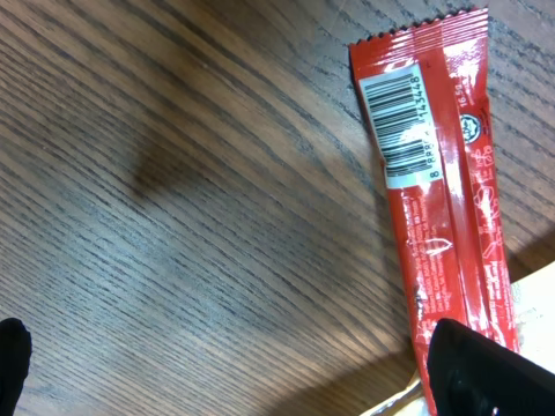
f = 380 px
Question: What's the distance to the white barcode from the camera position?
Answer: around 10.3cm

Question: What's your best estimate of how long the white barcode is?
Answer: around 3.2cm

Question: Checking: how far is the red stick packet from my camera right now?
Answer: around 10.0cm

